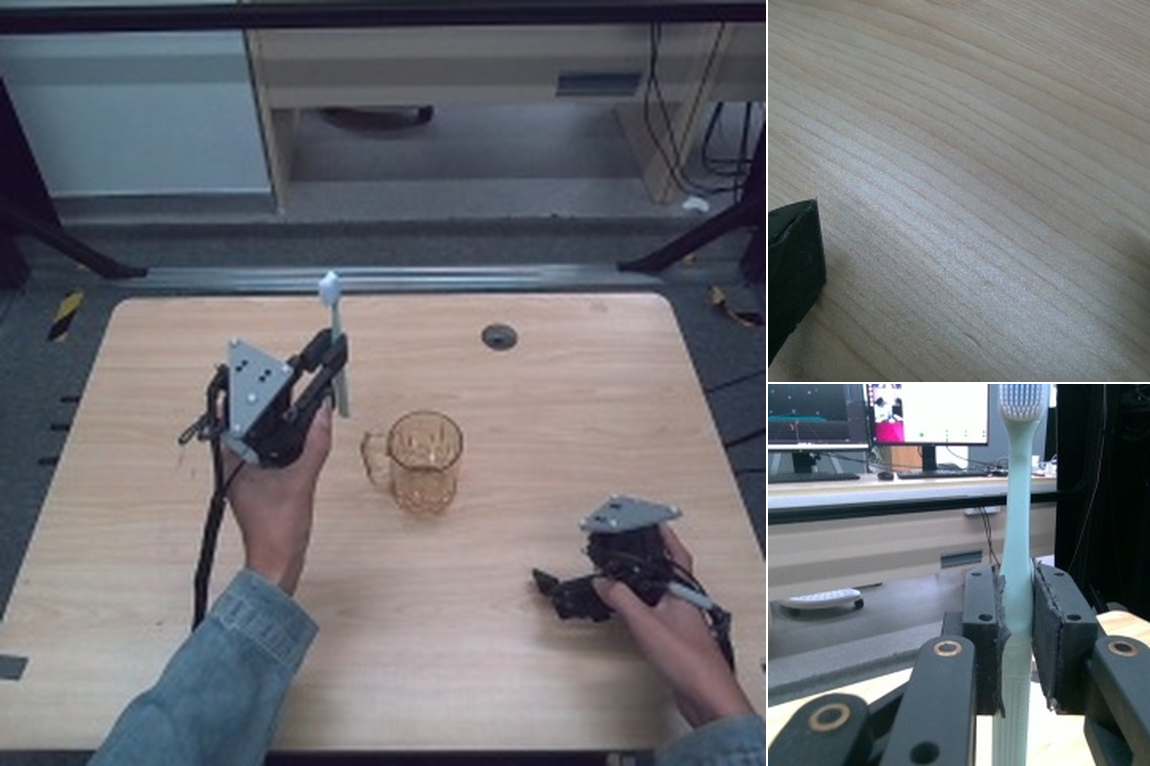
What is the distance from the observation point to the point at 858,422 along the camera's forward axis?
1.646 m

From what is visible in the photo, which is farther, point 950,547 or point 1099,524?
point 950,547

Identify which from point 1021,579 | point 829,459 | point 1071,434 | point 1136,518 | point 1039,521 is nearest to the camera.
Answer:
point 1021,579

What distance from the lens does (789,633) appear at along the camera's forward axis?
5.846ft

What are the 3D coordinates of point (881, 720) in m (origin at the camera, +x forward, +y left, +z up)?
(0.066, 0.015, -0.028)

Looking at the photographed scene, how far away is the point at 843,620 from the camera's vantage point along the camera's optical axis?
74.98 inches

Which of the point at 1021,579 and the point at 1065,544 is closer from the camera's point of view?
the point at 1021,579

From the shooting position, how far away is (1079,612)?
0.257 ft

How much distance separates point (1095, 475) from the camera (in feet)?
4.462

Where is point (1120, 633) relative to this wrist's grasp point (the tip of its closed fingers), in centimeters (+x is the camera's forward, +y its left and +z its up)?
(43.0, -24.5, -8.8)

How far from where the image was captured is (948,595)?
7.193ft

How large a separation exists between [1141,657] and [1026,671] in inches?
1.87

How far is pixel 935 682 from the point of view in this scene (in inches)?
2.42

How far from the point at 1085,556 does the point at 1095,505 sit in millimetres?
220

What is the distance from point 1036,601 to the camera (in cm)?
10.0

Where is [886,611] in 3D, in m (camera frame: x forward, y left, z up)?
(1.986, 0.407, -0.204)

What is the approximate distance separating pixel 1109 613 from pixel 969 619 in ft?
1.959

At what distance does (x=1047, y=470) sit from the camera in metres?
1.815

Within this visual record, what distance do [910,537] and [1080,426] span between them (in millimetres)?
840

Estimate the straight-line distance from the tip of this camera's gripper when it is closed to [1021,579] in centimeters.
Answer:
0.8

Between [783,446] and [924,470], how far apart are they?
0.650m

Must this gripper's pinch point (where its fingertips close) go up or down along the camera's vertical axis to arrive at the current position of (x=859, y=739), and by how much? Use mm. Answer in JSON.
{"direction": "down", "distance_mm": 19}

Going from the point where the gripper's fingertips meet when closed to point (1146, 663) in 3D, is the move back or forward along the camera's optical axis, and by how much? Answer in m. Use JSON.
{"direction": "back", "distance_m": 0.047}

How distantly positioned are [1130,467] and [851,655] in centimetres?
145.3

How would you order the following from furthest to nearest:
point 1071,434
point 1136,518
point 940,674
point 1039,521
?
point 1039,521 → point 1136,518 → point 1071,434 → point 940,674

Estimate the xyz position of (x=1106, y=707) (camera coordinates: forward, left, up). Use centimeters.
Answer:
(6.9, -3.0, -2.7)
